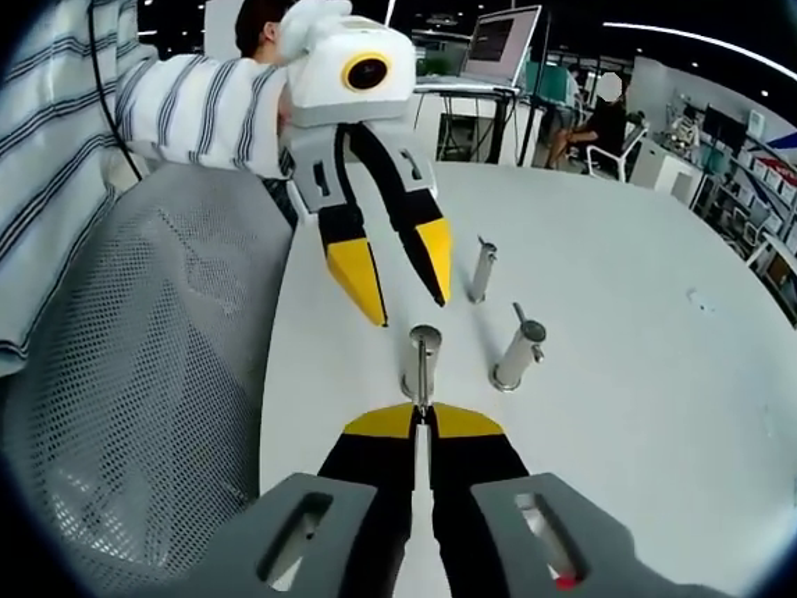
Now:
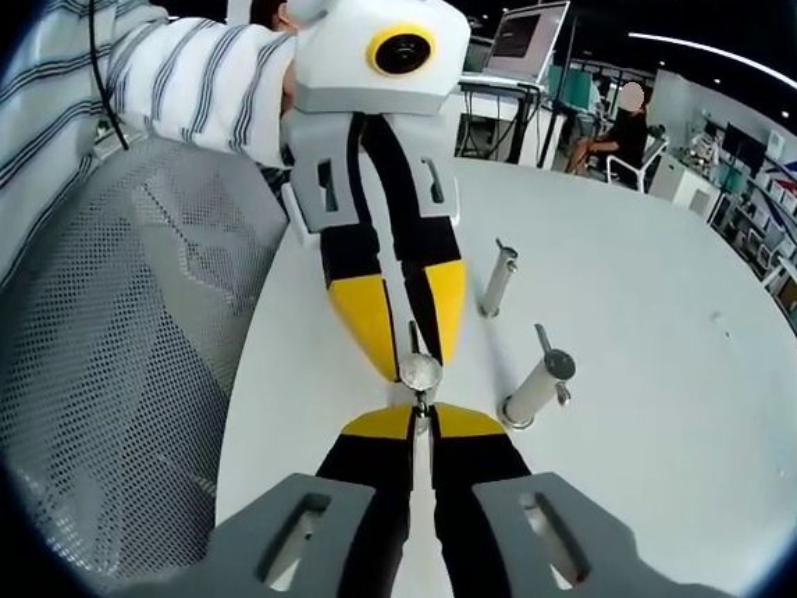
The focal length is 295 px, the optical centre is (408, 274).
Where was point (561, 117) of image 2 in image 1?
[539, 111]
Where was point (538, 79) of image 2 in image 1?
[514, 82]
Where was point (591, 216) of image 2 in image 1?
[568, 208]
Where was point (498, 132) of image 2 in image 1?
[478, 132]
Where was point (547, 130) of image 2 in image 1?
[526, 126]
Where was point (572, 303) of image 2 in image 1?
[550, 287]
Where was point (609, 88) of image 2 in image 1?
[588, 77]
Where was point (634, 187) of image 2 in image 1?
[615, 174]
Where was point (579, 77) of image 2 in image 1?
[556, 71]
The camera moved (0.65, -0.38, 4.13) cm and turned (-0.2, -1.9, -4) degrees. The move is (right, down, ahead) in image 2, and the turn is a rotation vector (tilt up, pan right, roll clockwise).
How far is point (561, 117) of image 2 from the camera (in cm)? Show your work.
Match in image 1: (539, 111)
Lens distortion: too large to triangulate
Estimated depth: about 162.6 cm
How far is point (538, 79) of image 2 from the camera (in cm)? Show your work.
Match in image 1: (514, 82)
Lens distortion: too large to triangulate
Estimated depth: about 48.6 cm
